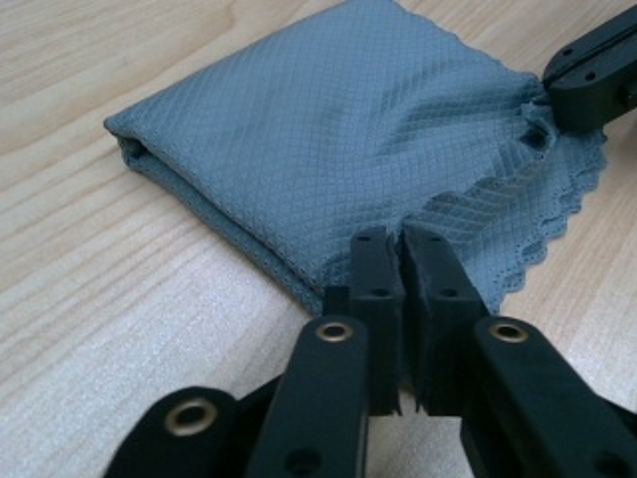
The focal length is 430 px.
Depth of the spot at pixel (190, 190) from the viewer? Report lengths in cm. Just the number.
11.3

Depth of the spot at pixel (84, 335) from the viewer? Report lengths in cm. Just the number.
10.7

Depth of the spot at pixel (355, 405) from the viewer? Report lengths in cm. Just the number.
5.4

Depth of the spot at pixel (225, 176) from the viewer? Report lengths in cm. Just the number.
10.7

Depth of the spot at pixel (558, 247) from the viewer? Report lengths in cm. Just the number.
12.4

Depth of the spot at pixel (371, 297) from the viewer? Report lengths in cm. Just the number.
7.4

